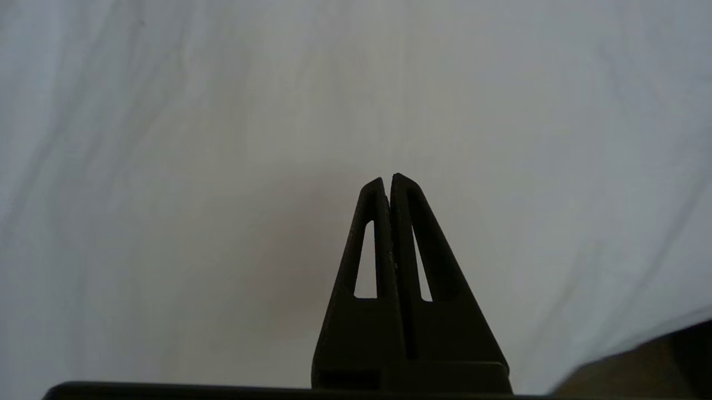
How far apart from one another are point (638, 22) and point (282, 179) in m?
0.249

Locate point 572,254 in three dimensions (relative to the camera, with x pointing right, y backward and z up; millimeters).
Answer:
(121, -203, -29)

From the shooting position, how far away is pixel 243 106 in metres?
0.170

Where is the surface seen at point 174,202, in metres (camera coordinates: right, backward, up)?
(-0.080, -0.159, 0.000)

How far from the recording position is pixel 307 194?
16.6 centimetres

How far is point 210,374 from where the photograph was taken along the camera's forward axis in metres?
0.152

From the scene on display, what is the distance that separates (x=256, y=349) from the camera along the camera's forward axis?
0.156m

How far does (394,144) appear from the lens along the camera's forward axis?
17.9 cm

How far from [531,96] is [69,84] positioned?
259 mm

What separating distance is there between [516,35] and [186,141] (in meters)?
0.189

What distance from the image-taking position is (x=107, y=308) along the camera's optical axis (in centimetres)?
15.0

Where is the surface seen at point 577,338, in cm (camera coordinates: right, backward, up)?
(13.4, -21.8, -8.2)

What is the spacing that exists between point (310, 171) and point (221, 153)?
41 mm

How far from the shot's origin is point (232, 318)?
15.5 centimetres

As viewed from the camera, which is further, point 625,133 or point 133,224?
point 625,133

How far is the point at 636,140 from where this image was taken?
8.78 inches

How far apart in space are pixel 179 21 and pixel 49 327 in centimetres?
15.4

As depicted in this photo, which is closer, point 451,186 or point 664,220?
point 451,186

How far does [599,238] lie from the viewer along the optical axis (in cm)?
21.0

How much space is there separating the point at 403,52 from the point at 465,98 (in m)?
0.041

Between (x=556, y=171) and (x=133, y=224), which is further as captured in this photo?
(x=556, y=171)
